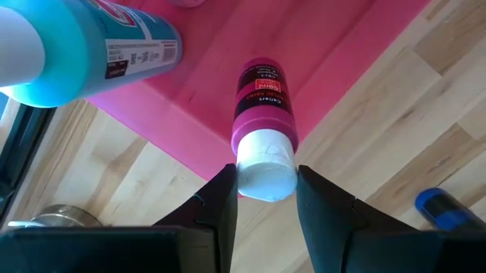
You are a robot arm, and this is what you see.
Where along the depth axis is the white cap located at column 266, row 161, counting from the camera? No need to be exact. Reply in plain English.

It's roughly 0.10 metres from the lens.

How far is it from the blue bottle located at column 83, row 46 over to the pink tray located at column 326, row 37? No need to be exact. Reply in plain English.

0.18 metres or so.

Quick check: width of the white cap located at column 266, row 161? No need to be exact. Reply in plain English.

Approximately 0.02 metres.

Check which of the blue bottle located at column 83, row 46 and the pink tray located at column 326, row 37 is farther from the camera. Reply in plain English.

The pink tray, I'd say.

